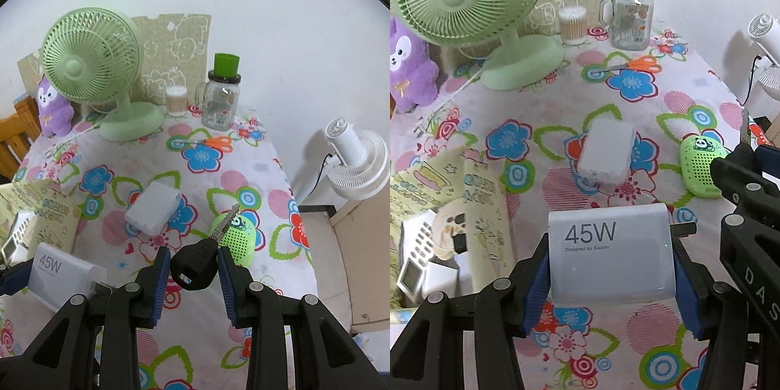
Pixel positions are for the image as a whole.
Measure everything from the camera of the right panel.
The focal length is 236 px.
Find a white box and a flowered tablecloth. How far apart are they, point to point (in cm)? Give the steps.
White box: at (607, 153), depth ≈ 27.3 cm
Flowered tablecloth: at (646, 333), depth ≈ 20.8 cm
Gap across the image ≈ 19.7 cm
Depth gap = 27.3 - 20.8 = 6.5 cm
Distance = sqrt(gap across the image^2 + depth gap^2) = sqrt(19.7^2 + 6.5^2) = 20.7 cm
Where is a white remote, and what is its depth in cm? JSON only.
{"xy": [415, 256], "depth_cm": 20.7}
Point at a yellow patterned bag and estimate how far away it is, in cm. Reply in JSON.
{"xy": [427, 229], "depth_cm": 22.5}
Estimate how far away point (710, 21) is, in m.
0.538
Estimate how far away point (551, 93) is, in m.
0.362
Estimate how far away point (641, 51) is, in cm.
42.1
